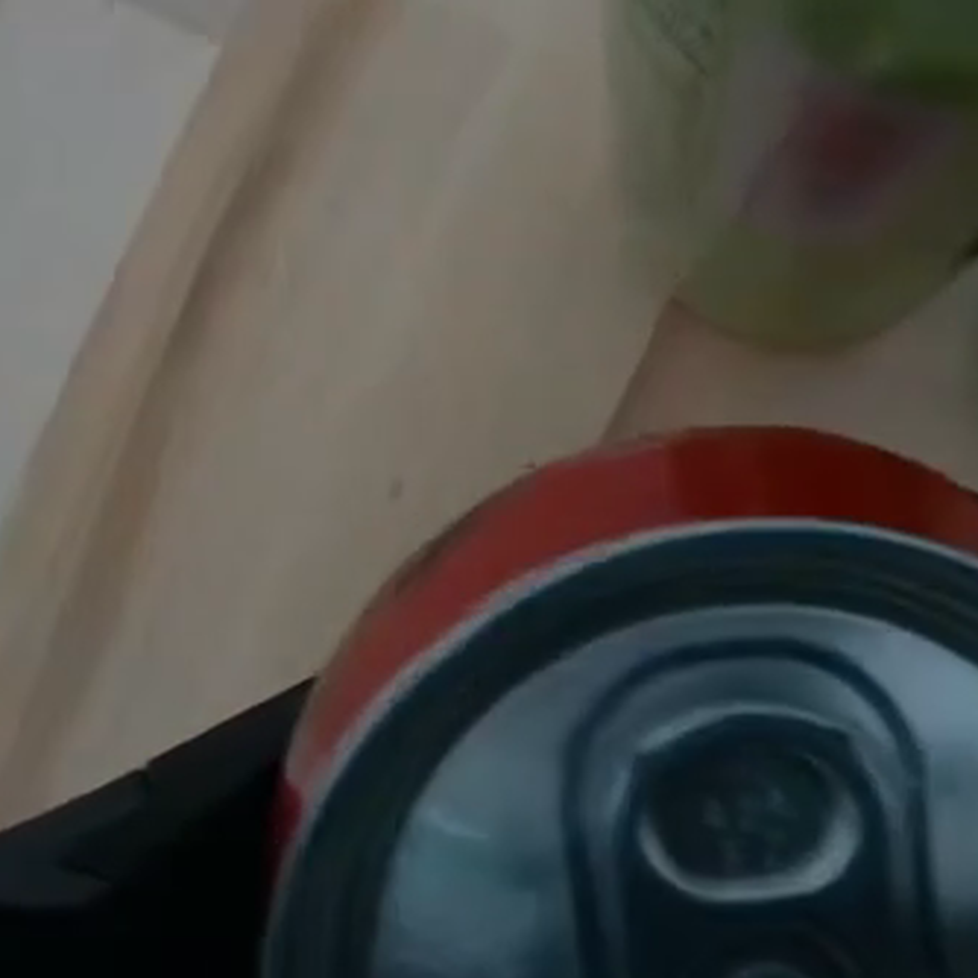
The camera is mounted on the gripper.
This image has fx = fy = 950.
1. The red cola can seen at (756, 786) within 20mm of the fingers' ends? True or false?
false
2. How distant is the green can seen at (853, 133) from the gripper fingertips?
6.1cm
